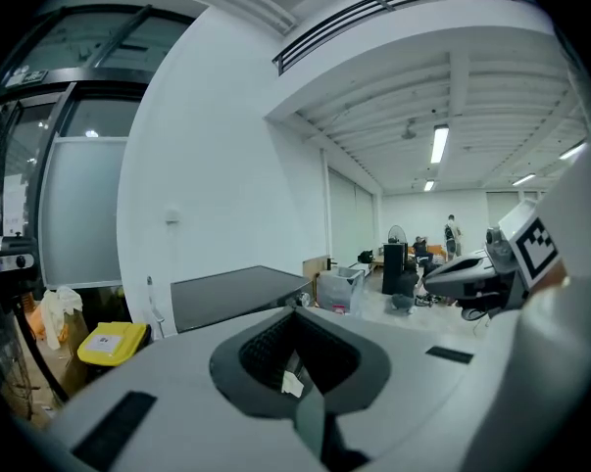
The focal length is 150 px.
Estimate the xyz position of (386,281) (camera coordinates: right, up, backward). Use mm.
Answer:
(1836, -922, -2672)

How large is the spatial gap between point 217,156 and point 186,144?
10.21 inches

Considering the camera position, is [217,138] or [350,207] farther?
[350,207]

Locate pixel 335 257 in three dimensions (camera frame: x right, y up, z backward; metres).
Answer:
(0.753, -0.397, -2.723)

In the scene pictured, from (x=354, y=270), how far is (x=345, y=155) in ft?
7.331

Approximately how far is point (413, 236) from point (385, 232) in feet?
3.236

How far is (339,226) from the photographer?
112.93 inches

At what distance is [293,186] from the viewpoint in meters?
1.704

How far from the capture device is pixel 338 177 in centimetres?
292.7

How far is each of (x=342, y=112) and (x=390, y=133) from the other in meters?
0.969

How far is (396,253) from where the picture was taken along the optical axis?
8.267 ft

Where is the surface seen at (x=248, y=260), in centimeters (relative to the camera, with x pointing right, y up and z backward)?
(-41.9, -22.5, -127.8)

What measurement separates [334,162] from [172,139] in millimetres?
2494

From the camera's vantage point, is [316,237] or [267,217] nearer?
[267,217]

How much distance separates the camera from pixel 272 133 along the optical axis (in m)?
1.457

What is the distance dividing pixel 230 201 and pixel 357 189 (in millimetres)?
3525

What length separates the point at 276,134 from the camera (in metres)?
1.498

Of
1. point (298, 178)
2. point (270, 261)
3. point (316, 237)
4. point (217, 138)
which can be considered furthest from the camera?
point (316, 237)

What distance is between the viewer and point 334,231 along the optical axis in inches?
106.21

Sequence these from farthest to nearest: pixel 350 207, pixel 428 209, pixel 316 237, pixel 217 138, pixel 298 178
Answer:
pixel 428 209, pixel 350 207, pixel 316 237, pixel 298 178, pixel 217 138

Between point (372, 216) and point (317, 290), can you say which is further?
point (372, 216)

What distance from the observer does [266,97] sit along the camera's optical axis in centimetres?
132.4

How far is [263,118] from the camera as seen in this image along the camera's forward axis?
134.9 centimetres
